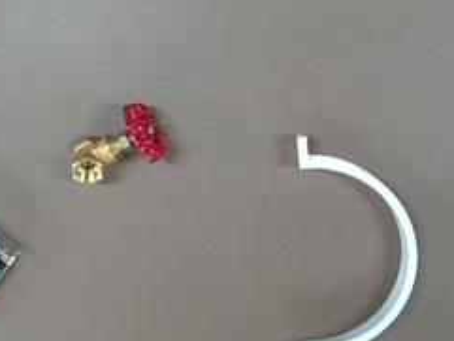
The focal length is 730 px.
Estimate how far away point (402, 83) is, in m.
0.59
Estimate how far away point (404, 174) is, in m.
0.60
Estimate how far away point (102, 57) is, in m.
0.60
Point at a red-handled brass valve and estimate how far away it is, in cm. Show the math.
Position in the image: (142, 136)
Edges: (73, 157), (158, 126)
Size in pixels = sqrt((158 - 73)^2 + (157 - 126)^2) = 90 px
True size: about 7.5 cm
Depth = focal length * true size / size in pixels = 730 * 7.5 / 90 = 60.8 cm
